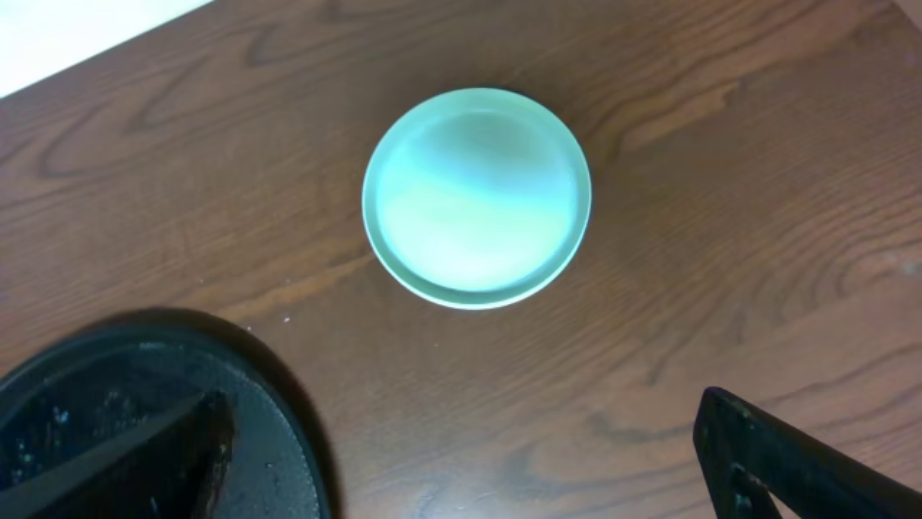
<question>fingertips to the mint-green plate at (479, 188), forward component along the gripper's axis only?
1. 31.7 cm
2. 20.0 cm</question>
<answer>1</answer>
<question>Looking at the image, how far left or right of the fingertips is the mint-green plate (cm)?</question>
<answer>Right by 1.7 cm</answer>
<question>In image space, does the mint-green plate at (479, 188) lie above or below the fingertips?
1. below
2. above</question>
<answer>2</answer>
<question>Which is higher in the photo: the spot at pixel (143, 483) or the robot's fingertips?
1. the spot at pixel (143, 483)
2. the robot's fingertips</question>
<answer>2</answer>
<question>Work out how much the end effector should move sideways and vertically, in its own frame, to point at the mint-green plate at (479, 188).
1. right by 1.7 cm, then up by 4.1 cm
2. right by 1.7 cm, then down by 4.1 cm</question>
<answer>2</answer>
